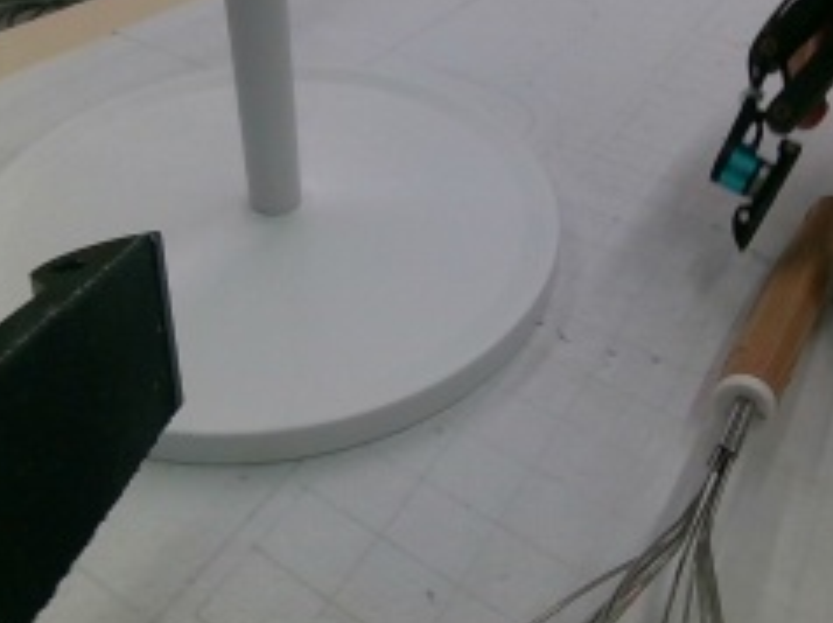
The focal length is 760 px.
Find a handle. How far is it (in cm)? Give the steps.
Pixel: (792, 292)
Edge pixels: (761, 292), (814, 318)
Size in pixels = √((814 − 761)² + (318 − 292)²) = 59 px
Actual size ≈ 1.8 cm
Distance from the camera = focal length × actual size / size in pixels = 760 × 1.8 / 59 = 23.2 cm
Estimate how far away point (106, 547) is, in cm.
18.6
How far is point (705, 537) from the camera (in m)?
0.197
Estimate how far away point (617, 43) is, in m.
0.431
